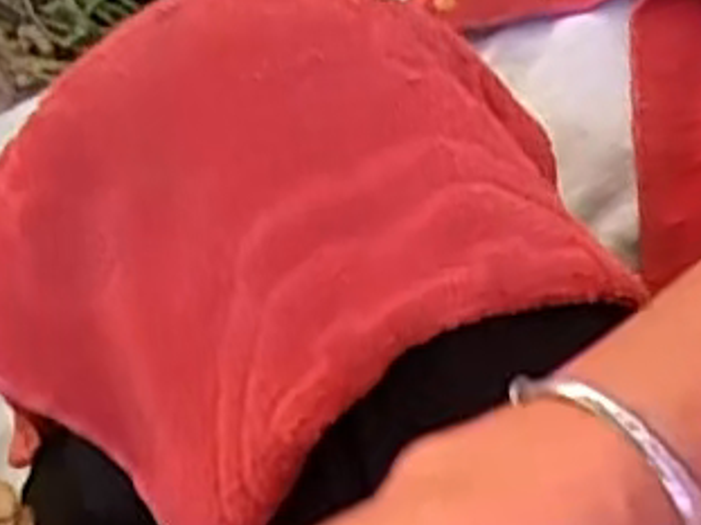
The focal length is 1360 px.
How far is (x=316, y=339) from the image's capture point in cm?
39.0

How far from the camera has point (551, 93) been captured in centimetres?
61.0

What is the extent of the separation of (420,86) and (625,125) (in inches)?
8.12

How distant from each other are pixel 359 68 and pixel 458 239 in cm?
6.1

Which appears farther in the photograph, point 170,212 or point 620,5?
point 620,5

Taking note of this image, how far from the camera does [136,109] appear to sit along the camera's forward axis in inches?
16.24

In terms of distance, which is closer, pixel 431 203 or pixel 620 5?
pixel 431 203

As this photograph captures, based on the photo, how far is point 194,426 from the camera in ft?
1.410

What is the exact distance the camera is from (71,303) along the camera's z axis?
444 millimetres

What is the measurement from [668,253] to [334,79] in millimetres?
229

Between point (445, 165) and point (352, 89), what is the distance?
3.6 centimetres

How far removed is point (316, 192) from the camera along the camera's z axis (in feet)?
1.295

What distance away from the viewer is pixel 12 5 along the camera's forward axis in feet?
3.825

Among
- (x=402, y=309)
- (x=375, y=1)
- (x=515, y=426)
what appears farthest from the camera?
(x=375, y=1)

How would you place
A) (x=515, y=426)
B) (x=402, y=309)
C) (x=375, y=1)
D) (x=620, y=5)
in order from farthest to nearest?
(x=620, y=5), (x=375, y=1), (x=402, y=309), (x=515, y=426)

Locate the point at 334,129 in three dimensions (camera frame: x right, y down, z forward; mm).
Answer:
(-5, -39, 398)

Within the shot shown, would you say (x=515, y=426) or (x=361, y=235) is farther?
(x=361, y=235)

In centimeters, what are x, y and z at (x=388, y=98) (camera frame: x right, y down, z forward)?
(1.2, -5.0, 40.8)

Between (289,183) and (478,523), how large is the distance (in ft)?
0.442

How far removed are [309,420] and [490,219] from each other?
78mm

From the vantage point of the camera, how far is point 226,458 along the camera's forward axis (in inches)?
16.57

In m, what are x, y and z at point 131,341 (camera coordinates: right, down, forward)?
(-0.069, 0.025, 0.436)

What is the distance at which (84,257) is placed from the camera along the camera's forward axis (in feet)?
1.426
